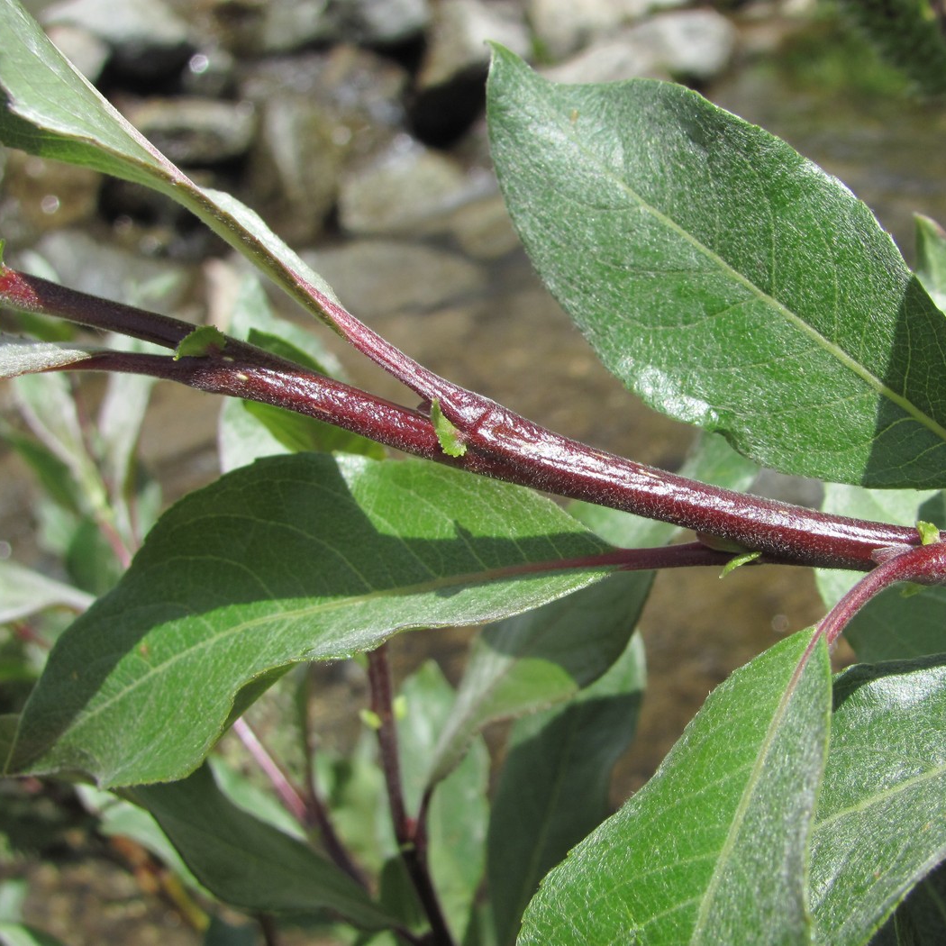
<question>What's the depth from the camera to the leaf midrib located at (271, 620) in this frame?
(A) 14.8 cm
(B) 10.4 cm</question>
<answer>A</answer>
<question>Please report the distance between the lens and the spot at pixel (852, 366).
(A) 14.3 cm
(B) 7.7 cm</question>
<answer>A</answer>
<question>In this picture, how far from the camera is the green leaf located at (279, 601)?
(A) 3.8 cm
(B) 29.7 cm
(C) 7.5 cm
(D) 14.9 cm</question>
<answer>D</answer>
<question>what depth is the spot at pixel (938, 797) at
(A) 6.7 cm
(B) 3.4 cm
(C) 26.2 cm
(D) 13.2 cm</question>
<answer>D</answer>
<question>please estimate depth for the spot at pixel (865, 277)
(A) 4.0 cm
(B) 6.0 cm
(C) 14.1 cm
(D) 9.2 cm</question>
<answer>C</answer>
